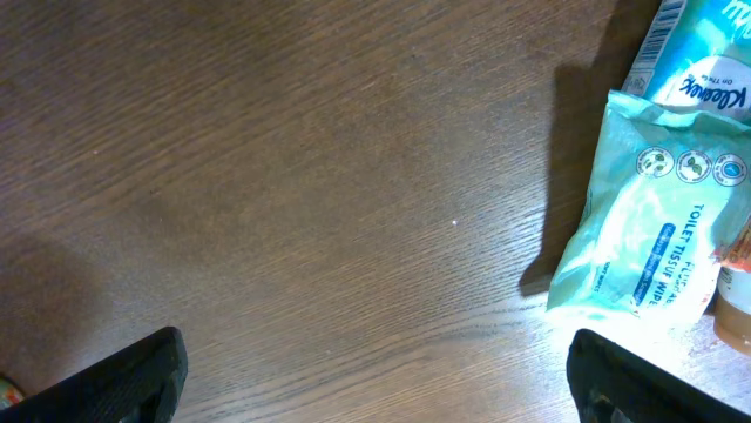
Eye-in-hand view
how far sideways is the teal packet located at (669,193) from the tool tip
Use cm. 13.3 centimeters right.
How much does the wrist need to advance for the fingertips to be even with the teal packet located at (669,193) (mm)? 86 millimeters.
